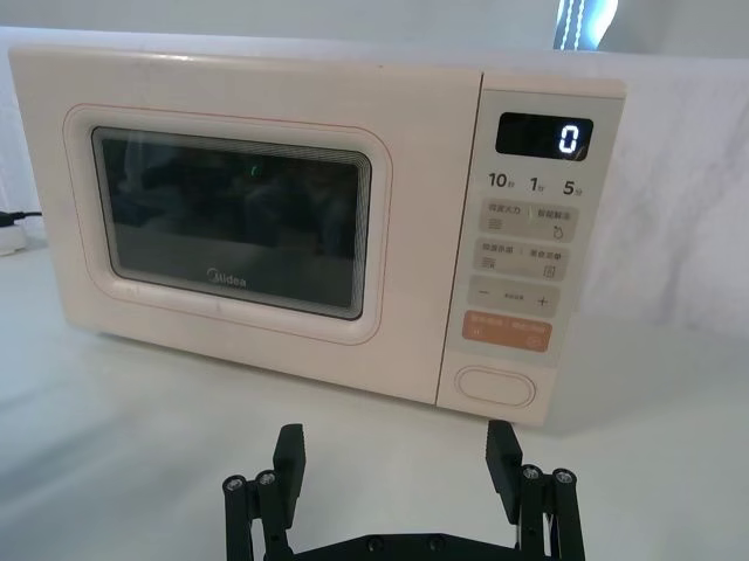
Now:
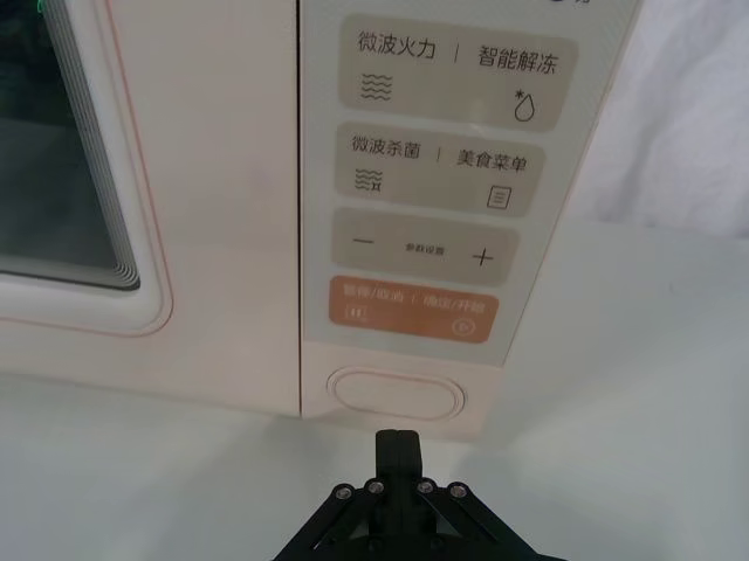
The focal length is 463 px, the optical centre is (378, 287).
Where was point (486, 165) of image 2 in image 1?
[542, 256]
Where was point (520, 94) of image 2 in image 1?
[555, 227]
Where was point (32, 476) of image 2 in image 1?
[287, 419]
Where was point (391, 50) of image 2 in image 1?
[502, 210]
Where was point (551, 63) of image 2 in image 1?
[568, 216]
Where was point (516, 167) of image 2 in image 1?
[556, 258]
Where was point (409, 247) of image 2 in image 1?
[506, 295]
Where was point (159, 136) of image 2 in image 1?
[396, 241]
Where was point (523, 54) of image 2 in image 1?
[556, 212]
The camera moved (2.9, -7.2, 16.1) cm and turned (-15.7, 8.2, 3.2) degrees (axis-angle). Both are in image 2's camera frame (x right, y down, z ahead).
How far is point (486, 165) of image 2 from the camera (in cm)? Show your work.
In image 1: (542, 256)
Lens distortion: small
With the camera's turn undone = (542, 256) rotated by (15.7, -8.2, -3.2) degrees = (472, 119)
Shift in y = 119 - 165 = -46 px
Pixels from centre = 119 - 287 = -168 px
Depth = (focal length * move down - pixels from centre * move ahead) / shift = (463 * (-7.2) - (-168) * 16.1) / (-46) = (-3333.6 - (-2704.8)) / (-46) = -628.8 / (-46) = 13.7 cm
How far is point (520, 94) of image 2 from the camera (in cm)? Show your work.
In image 1: (555, 227)
Lens distortion: small
With the camera's turn undone = (555, 227) rotated by (15.7, -8.2, -3.2) degrees = (486, 87)
Shift in x = 486 - 520 = -34 px
Pixels from centre = 486 - 378 = 108 px
Depth = (focal length * move right - pixels from centre * move ahead) / shift = (463 * 2.9 - 108 * 16.1) / (-34) = (1342.7 - 1738.8) / (-34) = -396.1 / (-34) = 11.7 cm
